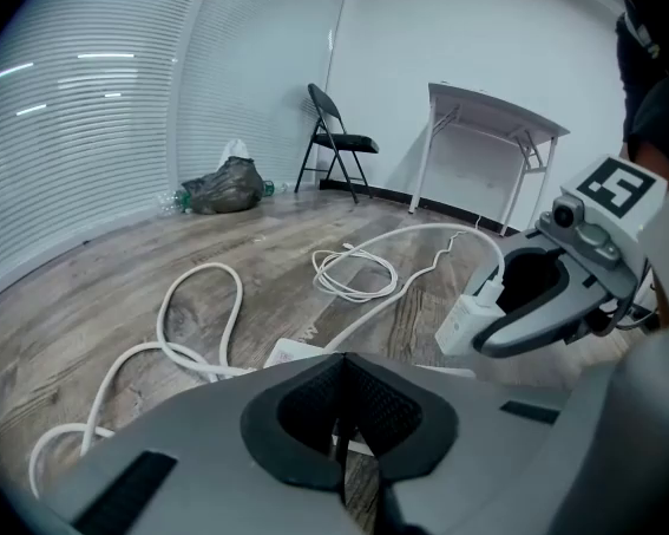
Figure out the depth difference between the folding chair located at (x=339, y=125) and the closer dark bag located at (x=224, y=184)
Report lengths in cm.

Roughly 72.2 cm.

How far off is the charger located at (x=473, y=319) from the folding chair located at (x=339, y=125)? Report lengths in cm.

About 174.5 cm, straight-line.

distance camera the strip located at (x=299, y=352)
Report lengths in cm.

Roughly 15.1 cm from the viewpoint.

Is the charger located at (x=473, y=319) in excess of 4 cm from the lens? Return a boolean.

true

What's the camera's distance to the spot at (x=310, y=279)? Report lengths in cm.

About 30.5 cm.

How far away does the spot at (x=216, y=267) sit from the point where this was shot? Report lengths in cm.

I'd estimate 29.6 cm.

Which is more close to camera, the spot at (x=464, y=137) or the spot at (x=398, y=240)?

That's the spot at (x=398, y=240).

Which is the more distant of the spot at (x=430, y=344) and the spot at (x=322, y=108)?

Looks like the spot at (x=322, y=108).

